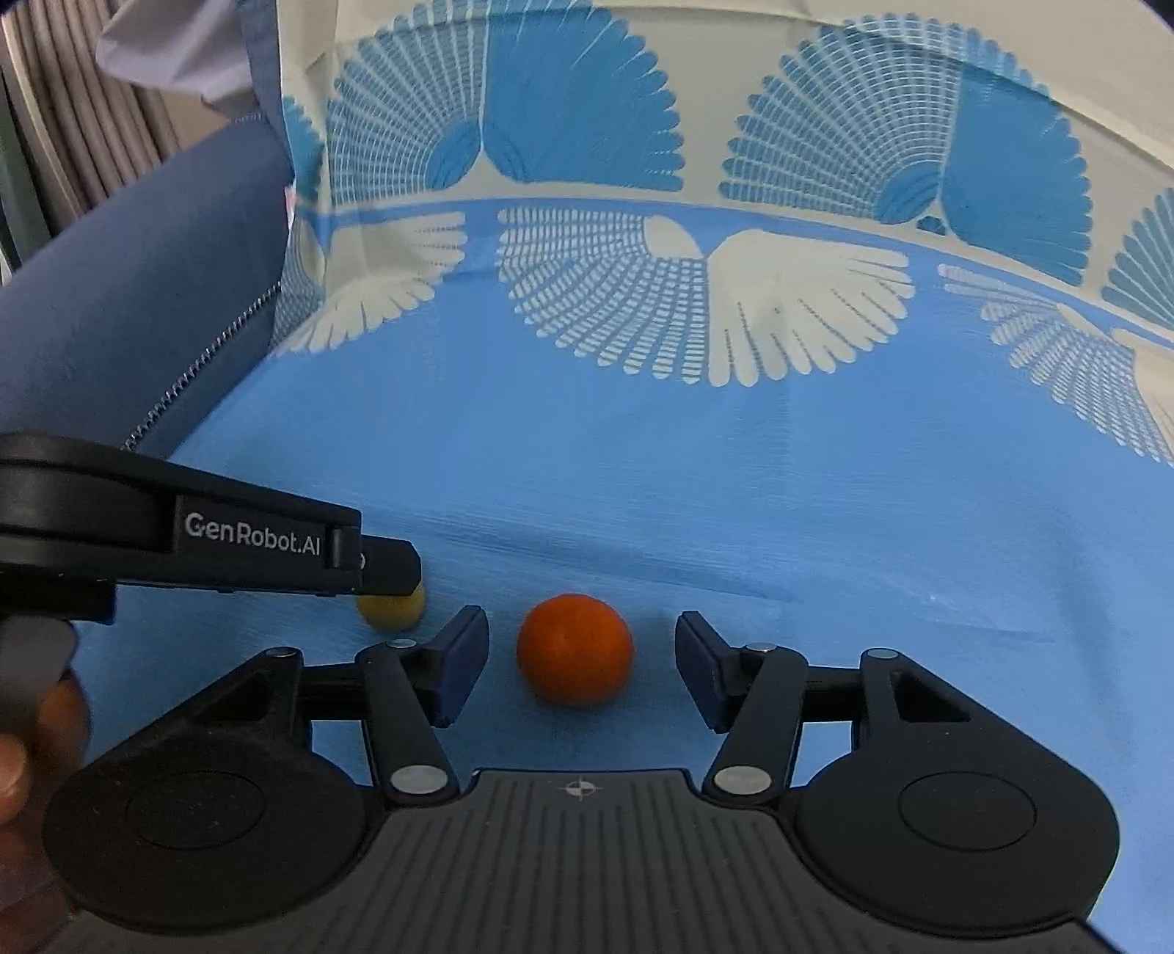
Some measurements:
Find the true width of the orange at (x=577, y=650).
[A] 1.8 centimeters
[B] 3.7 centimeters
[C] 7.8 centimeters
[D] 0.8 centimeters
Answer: [B]
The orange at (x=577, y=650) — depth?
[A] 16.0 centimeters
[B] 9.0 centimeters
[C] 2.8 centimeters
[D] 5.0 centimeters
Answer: [A]
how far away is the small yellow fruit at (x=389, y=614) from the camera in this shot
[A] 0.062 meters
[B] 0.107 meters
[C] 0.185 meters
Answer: [C]
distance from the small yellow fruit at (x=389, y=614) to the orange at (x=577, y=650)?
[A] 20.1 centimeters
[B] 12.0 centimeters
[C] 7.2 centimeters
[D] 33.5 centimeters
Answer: [C]
